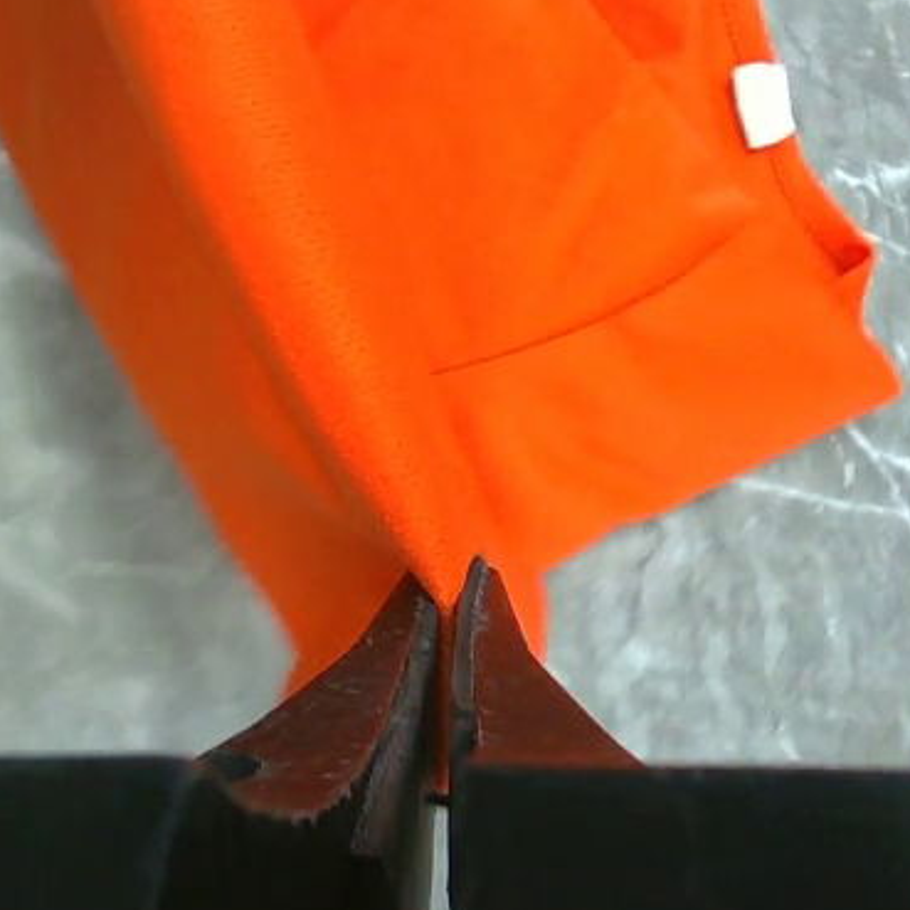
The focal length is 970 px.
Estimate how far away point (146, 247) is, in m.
0.245
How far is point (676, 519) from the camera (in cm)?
33.5
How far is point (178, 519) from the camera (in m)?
0.277
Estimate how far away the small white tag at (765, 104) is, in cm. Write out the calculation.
True span ≈ 2.5 cm
Endpoints: (755, 64), (774, 141)
Span in the image = √((774 - 755)² + (141 - 64)²) = 79 px
Distance = focal length · true span / span in the image = 970 · 2.5 / 79 = 30.7 cm
